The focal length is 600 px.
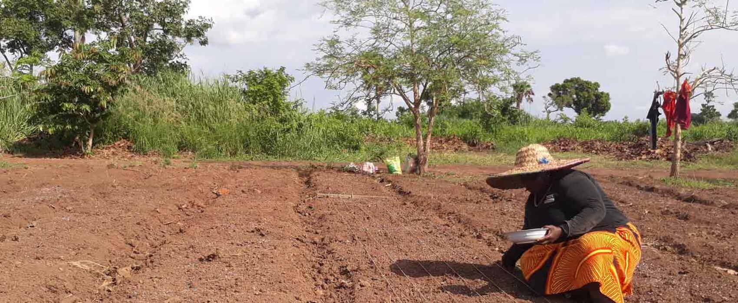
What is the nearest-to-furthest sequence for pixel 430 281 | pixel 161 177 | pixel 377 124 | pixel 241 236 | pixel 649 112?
pixel 430 281, pixel 241 236, pixel 161 177, pixel 649 112, pixel 377 124

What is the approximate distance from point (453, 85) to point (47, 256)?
300 inches

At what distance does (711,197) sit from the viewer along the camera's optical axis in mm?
8836

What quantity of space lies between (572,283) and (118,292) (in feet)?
10.2

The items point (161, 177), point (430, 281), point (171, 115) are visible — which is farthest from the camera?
point (171, 115)

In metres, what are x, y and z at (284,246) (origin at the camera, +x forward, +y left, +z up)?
(5.35, 0.76, -0.86)

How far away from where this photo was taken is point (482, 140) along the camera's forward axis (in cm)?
2136

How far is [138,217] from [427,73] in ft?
19.2

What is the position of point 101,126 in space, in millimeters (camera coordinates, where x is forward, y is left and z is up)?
(15000, 6724, 634)

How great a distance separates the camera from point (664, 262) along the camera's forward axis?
506cm

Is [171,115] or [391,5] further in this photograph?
[171,115]

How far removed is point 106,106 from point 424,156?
7477 millimetres

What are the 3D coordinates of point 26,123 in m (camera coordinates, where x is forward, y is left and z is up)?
(15.25, 8.77, 0.72)

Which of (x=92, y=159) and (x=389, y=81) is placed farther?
(x=92, y=159)

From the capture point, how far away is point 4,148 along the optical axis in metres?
14.1

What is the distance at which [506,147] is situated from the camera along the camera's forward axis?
66.5ft

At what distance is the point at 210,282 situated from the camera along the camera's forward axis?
4309mm

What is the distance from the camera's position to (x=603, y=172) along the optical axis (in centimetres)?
1382

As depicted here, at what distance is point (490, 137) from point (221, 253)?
57.6ft

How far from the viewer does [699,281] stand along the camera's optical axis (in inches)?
178

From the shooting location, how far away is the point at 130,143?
15.4 meters

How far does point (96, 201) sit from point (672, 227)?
6684mm

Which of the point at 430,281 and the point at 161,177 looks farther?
the point at 161,177
